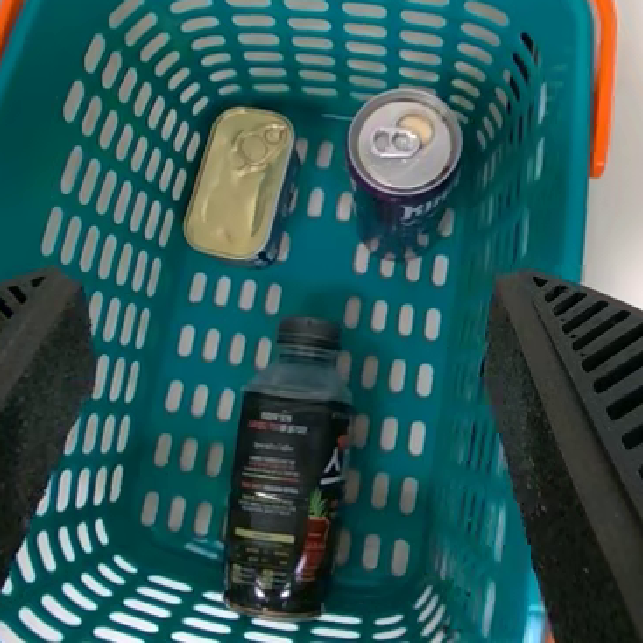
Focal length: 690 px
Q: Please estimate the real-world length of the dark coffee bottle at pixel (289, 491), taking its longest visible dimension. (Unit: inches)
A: 6.4 in
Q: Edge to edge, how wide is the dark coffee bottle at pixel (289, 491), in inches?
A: 2.4 in
